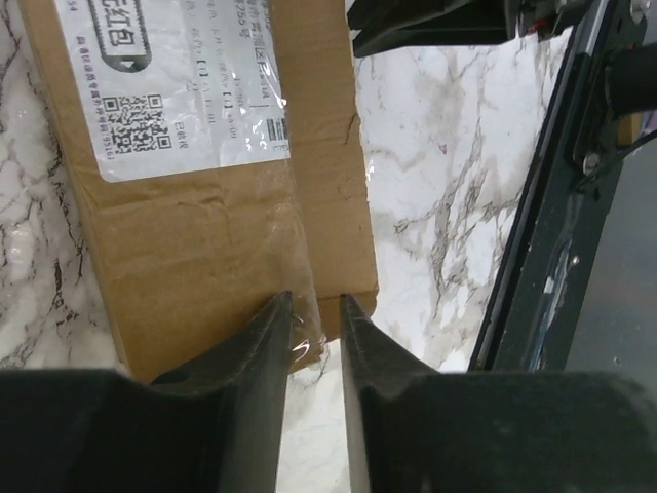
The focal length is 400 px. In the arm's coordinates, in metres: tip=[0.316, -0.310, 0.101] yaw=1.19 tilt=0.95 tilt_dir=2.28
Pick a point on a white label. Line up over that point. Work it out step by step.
White label: at (177, 76)
Going straight down, the gripper lands at: (305, 299)
Gap right in the picture ≈ -0.047 m
Gap up in the picture ≈ 0.074 m
Picture right, in the arm's axes = (cos(yaw), sin(yaw)) = (cos(1.19), sin(1.19)) = (0.372, 0.928)
Picture up, in the arm's axes = (-sin(yaw), cos(yaw)) = (-0.928, 0.372)
Move = gap right * picture right + gap up * picture up = -0.047 * (0.372, 0.928) + 0.074 * (-0.928, 0.372) = (-0.086, -0.016) m
Target = tip + move = (0.316, -0.310) + (-0.086, -0.016) = (0.230, -0.326) m
Length of the move = sqrt((-0.086)^2 + (-0.016)^2) = 0.087 m
Already lined up (within 0.02 m)? 0.087 >= 0.02, so no
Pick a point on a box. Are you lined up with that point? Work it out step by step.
Box: at (192, 249)
Going straight down, the gripper lands at: (305, 299)
Gap right in the picture ≈ -0.043 m
Gap up in the picture ≈ 0.021 m
Picture right, in the arm's axes = (cos(yaw), sin(yaw)) = (cos(1.19), sin(1.19)) = (0.372, 0.928)
Picture up, in the arm's axes = (-sin(yaw), cos(yaw)) = (-0.928, 0.372)
Move = gap right * picture right + gap up * picture up = -0.043 * (0.372, 0.928) + 0.021 * (-0.928, 0.372) = (-0.035, -0.032) m
Target = tip + move = (0.316, -0.310) + (-0.035, -0.032) = (0.281, -0.342) m
Length of the move = sqrt((-0.035)^2 + (-0.032)^2) = 0.047 m
Lined up (within 0.02 m)? 0.047 >= 0.02, so no
